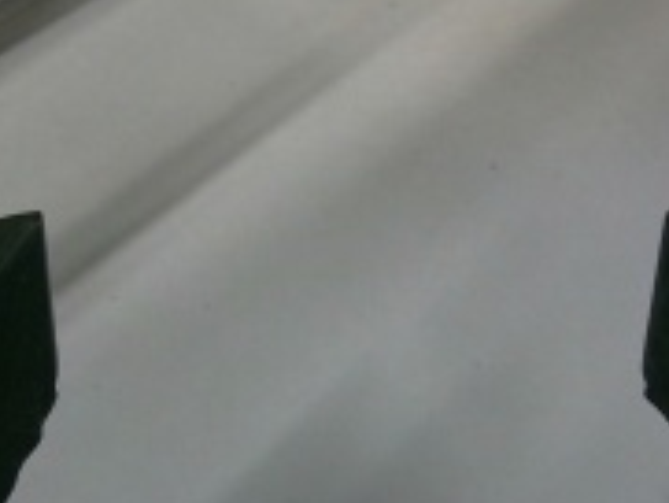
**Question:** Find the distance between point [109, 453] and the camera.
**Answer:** 145 mm.

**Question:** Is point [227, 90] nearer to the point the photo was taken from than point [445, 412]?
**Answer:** No

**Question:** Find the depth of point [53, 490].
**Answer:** 141 mm or so.

